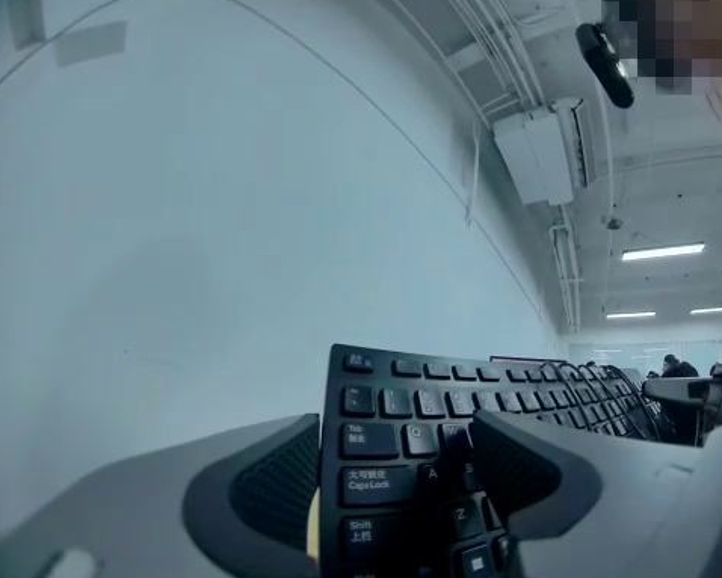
I need the actual distance from the point at (494, 430) to the keyboard at (417, 462), not the on-screen one. Round it. Reply in plain English. Around 3 cm, point to point.
How distant is the point at (394, 409) from the point at (337, 494)? Round it. Reply in plain English. Looks like 4 cm.
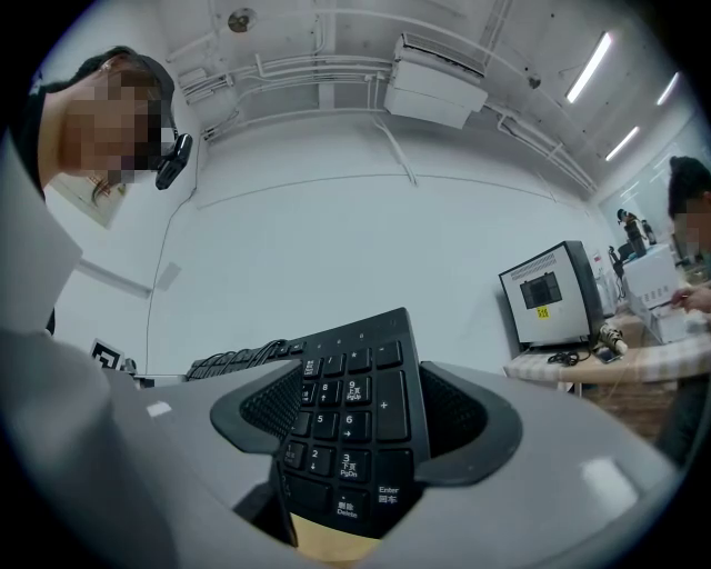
I need the actual distance from the point at (393, 400) to the point at (468, 415), not the on-screen one. Round it. Reply in plain English. Around 4 cm, point to point.
How distant is the point at (408, 396) from the keyboard at (350, 412)? Round it. Reply in plain English. Looks like 4 cm.
